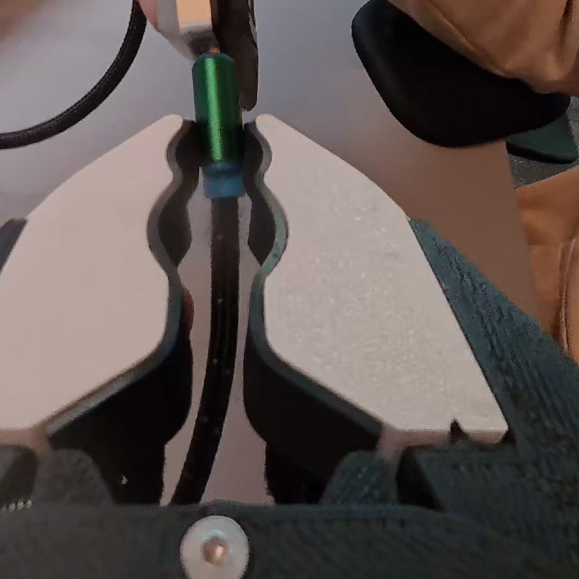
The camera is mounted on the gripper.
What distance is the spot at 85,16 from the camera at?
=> 30.3 cm
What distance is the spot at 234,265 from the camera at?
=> 13.9 cm
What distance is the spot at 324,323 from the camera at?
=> 8.0 cm
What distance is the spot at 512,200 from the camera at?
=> 40.2 cm
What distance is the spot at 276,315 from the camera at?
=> 8.0 cm
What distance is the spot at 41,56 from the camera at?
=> 28.6 cm
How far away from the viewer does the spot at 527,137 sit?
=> 49.7 cm
